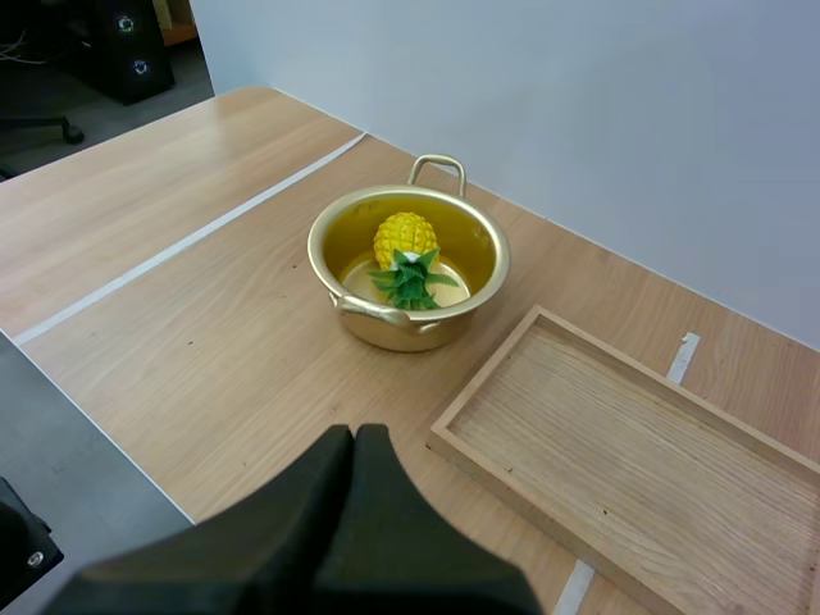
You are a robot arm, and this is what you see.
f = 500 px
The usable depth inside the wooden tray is 0.015 meters.
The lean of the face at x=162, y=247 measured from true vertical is 90°.
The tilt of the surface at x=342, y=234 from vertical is 12°.
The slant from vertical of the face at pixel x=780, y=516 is 90°.
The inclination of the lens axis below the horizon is 48°.
